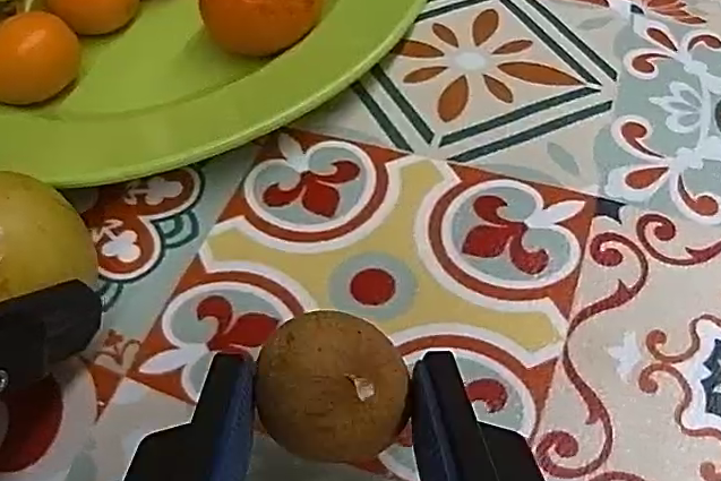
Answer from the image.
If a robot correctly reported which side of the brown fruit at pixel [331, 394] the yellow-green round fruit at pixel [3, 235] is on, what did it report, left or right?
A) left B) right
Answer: A)
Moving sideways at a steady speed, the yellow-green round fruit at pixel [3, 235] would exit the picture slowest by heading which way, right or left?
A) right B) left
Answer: A)
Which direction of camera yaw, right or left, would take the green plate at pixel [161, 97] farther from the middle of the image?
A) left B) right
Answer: B)
